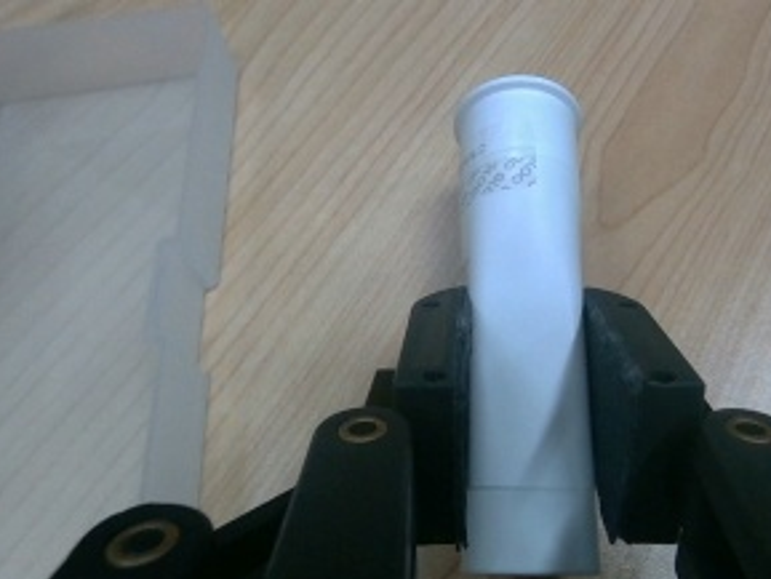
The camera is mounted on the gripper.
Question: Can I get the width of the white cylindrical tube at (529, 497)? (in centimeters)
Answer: Best guess: 1.8 centimeters.

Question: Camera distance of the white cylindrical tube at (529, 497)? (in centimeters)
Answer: 8.5 centimeters or so.

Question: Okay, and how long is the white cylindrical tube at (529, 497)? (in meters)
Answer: Best guess, 0.084 meters.

